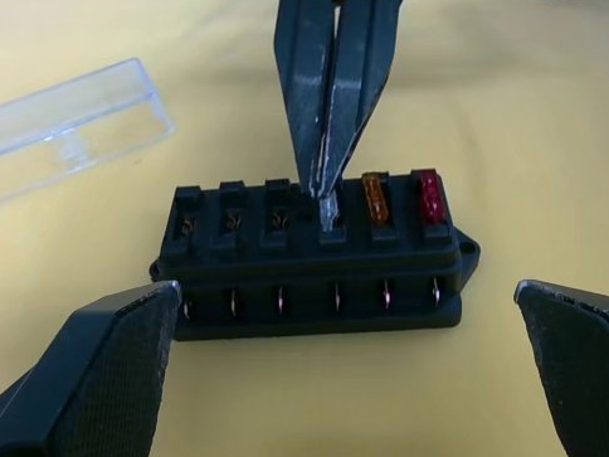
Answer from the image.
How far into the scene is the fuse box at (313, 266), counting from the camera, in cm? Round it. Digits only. 14
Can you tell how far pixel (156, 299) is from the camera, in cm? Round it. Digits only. 9
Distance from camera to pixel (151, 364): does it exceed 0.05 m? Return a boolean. true
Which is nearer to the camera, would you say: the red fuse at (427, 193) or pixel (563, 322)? pixel (563, 322)
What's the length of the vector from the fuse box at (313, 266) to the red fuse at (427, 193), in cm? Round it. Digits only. 4
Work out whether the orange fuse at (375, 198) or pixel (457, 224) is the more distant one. pixel (457, 224)
